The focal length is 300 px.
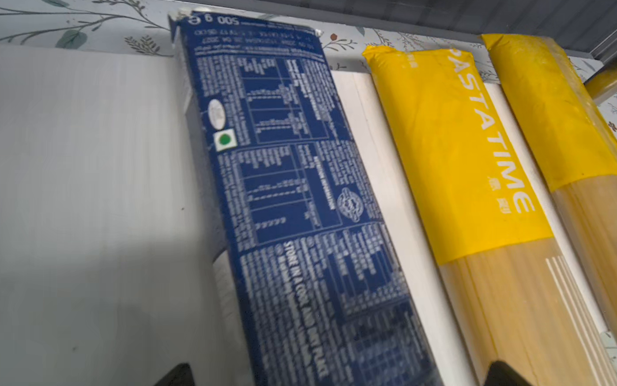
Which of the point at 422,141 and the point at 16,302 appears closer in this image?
the point at 16,302

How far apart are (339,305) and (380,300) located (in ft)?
0.055

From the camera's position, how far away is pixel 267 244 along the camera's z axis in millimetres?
111

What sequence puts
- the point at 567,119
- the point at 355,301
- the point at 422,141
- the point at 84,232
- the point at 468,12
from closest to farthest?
the point at 355,301 → the point at 84,232 → the point at 422,141 → the point at 567,119 → the point at 468,12

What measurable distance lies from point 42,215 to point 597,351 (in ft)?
0.866

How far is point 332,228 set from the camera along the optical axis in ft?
0.393

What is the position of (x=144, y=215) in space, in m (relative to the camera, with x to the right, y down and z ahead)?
(-0.072, 0.010, 0.141)

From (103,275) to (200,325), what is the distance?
0.043 m

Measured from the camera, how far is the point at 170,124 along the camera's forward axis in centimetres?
16.4

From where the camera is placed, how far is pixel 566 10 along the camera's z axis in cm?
43.8

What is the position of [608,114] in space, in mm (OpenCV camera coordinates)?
(469, -115, 421)

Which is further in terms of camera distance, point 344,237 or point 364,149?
point 364,149

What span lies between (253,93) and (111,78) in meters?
0.083

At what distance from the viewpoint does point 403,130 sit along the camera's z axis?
18.2 cm

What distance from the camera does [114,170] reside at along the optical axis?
5.80 inches

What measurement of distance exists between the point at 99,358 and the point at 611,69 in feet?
1.330

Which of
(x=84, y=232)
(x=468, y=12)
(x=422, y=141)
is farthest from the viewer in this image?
(x=468, y=12)

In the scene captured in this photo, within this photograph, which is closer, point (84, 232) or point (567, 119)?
point (84, 232)

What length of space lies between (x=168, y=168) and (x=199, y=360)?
0.274ft

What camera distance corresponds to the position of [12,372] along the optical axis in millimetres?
109

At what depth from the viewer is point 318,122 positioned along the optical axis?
14.2 cm

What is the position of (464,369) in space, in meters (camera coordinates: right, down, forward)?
(0.080, 0.085, 0.140)

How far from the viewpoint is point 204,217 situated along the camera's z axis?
146 mm
